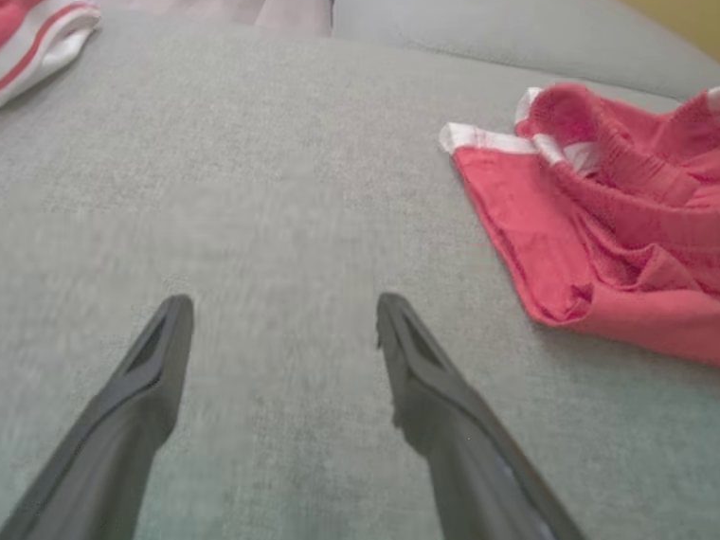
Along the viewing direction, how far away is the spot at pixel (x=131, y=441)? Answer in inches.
2.7 in
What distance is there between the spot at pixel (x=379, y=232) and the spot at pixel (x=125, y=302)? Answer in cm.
9.9 cm
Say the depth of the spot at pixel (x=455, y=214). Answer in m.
0.207 m
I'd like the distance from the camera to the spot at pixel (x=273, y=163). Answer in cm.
20.6 cm
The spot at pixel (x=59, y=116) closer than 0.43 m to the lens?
yep
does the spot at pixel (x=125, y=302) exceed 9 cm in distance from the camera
yep
